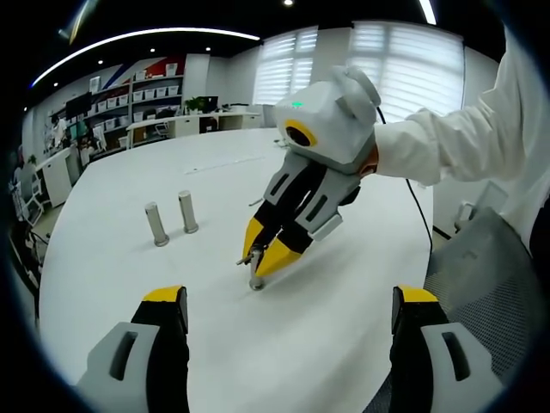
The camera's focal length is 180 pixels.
Which is nearest the camera out of point (143,271) and point (202,69)?
Point (143,271)
Depth comparison between point (306,261) and point (369,126): which is farther?
Point (306,261)
distance camera point (364,200)
0.439 m
distance point (202,69) and point (364,200)
5.649 m
Give me the depth of point (257,186).
0.421 m
At what distance from the camera does point (254,95) appear?
3.667 m
